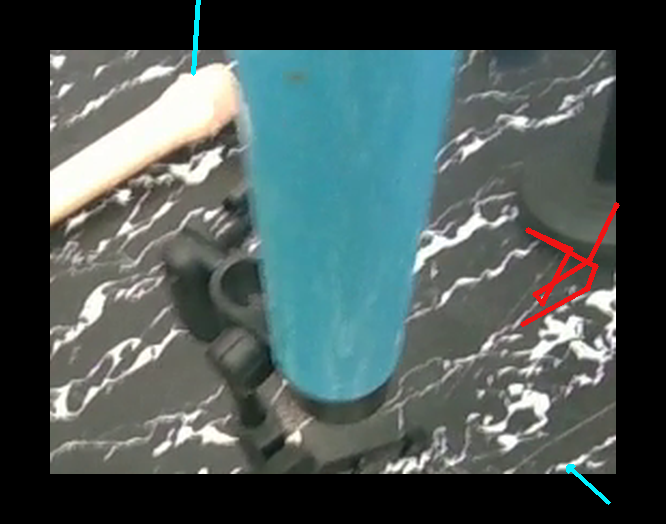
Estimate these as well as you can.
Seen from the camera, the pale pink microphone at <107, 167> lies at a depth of 624 mm.
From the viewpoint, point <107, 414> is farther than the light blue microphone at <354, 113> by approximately 401 mm.
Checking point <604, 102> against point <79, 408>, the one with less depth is point <79, 408>.
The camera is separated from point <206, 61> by 722 mm.
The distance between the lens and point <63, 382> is 540 mm.
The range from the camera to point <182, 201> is 629 mm.
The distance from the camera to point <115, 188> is 645 mm.
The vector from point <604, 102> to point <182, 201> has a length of 306 mm.
